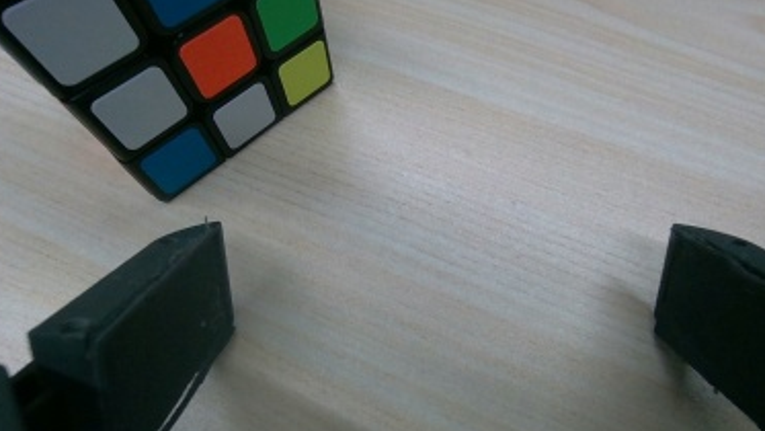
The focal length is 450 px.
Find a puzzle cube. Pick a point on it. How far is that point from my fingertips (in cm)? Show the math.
Where the fingertips would meet: at (438, 235), depth ≈ 11.2 cm
Puzzle cube: at (165, 56), depth ≈ 8.4 cm
Forward = object depth - fingertip depth = 8.4 - 11.2 = -2.8 cm
Right of the fingertips ≈ -5.4 cm
Down from the fingertips ≈ -3.5 cm
Straight-line distance = √(forward² + right² + down²) = √((-2.8)² + (-5.4)² + (-3.5)²) = 7.0 cm
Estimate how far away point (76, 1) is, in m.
0.068
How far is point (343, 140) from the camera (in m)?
0.118
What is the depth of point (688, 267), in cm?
7.5
